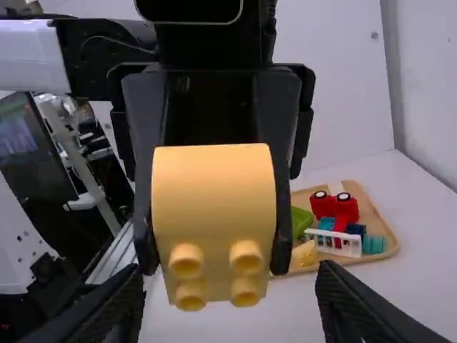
At its longest, the curved yellow brick measures roughly 4.7 centimetres.
The range from the camera to the green block is 55.8 centimetres.
A grasp on the curved yellow brick requires a jaw opening of about 3.2 centimetres.
